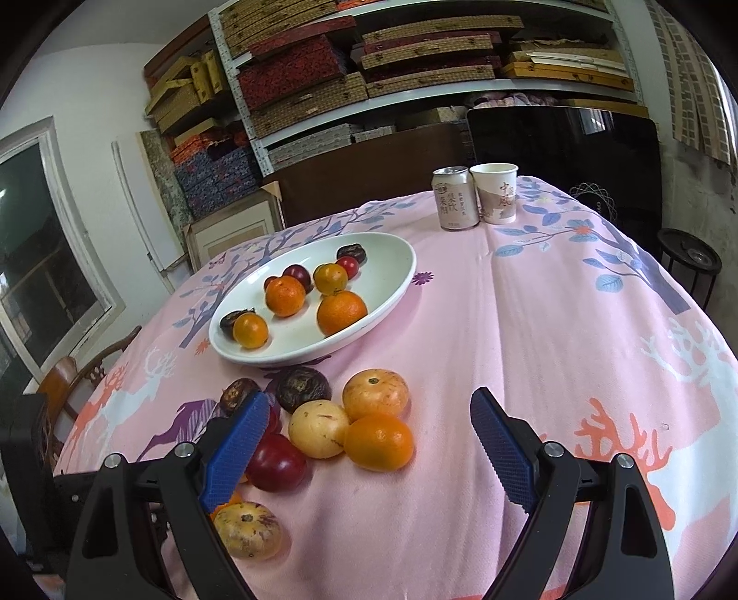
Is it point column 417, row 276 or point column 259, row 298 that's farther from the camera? The more distant is point column 259, row 298.
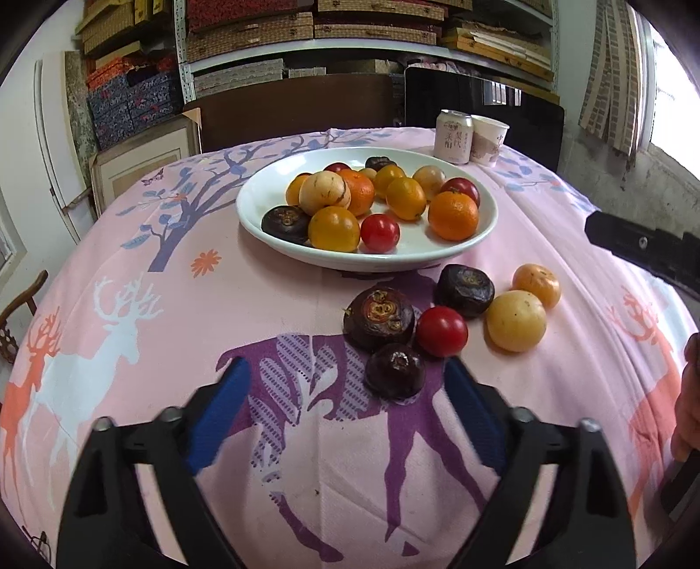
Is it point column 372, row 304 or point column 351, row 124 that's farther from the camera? The more distant is point column 351, row 124.
